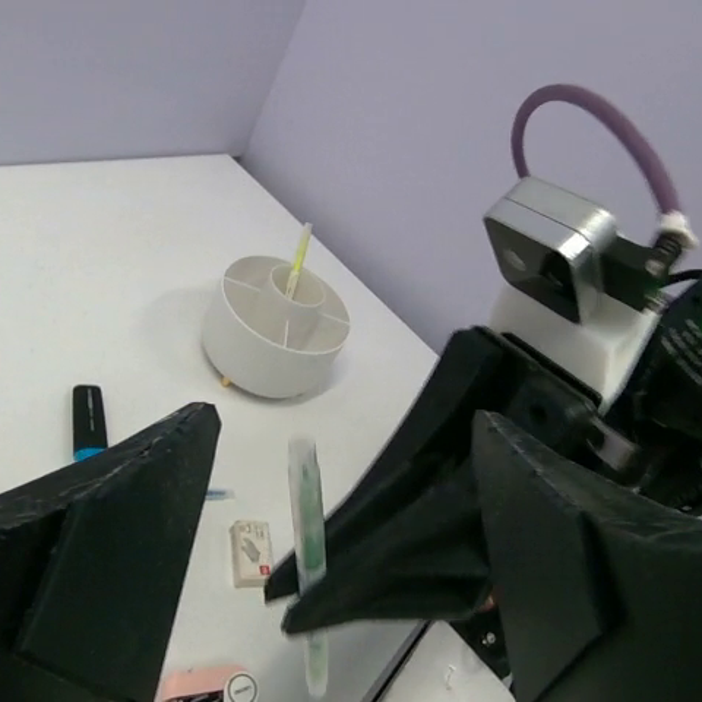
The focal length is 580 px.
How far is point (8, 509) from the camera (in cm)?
8.0
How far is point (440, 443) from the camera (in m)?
0.216
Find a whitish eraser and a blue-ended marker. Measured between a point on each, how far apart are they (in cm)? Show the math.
Whitish eraser: pixel (252, 549), depth ≈ 49.1 cm
Blue-ended marker: pixel (89, 427), depth ≈ 48.9 cm
Offset across the image ≈ 17.4 cm
Depth offset = 49.1 − 48.9 = 0.2 cm
Total distance = √(offset across the image² + depth offset²) = √(17.4² + 0.2²) = 17.4 cm
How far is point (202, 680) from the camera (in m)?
0.398
